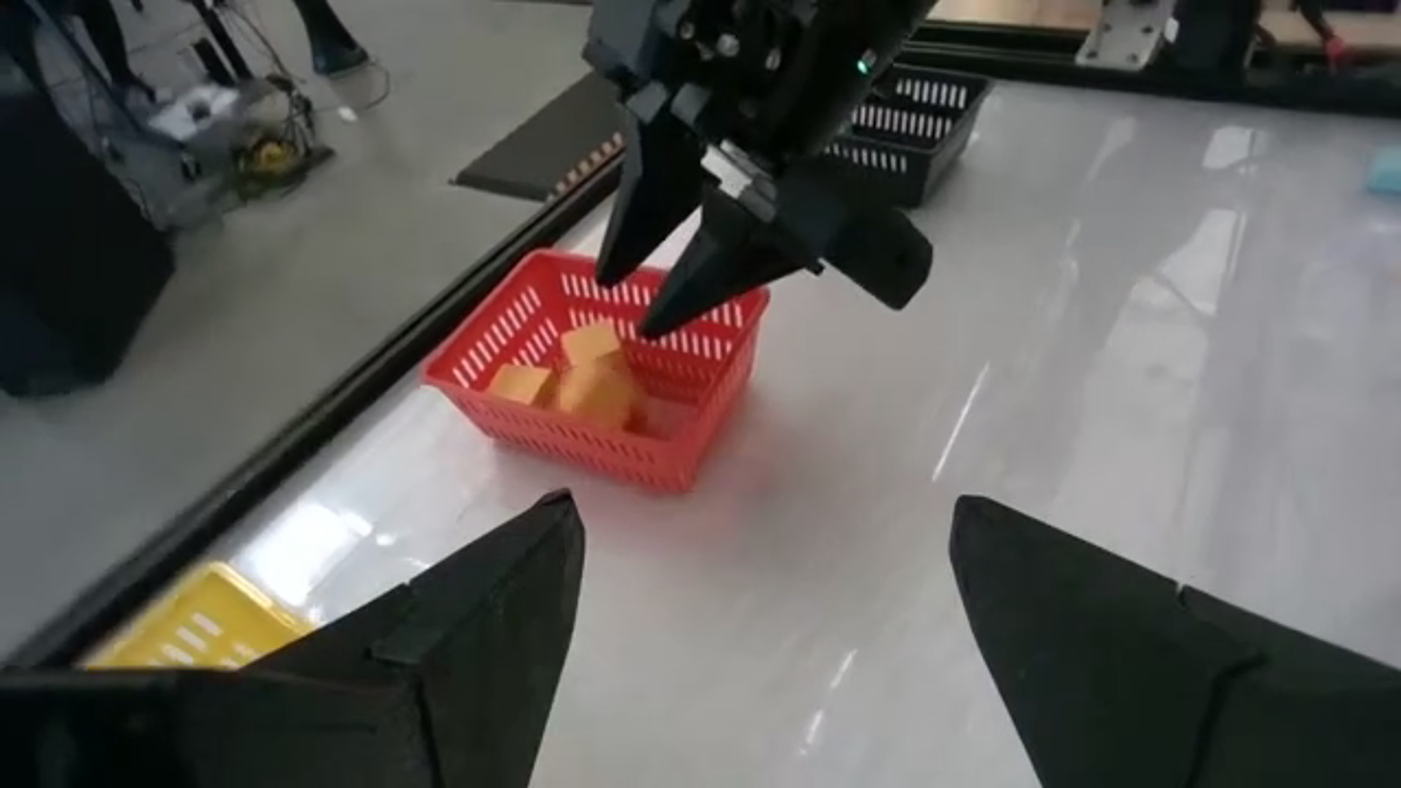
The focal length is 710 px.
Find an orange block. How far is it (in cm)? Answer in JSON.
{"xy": [522, 384], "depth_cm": 37.5}
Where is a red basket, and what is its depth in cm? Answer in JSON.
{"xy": [692, 364], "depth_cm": 39.6}
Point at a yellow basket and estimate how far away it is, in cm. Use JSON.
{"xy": [215, 624], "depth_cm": 29.2}
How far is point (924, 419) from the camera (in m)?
0.363
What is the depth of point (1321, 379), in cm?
34.3
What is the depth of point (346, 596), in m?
0.342
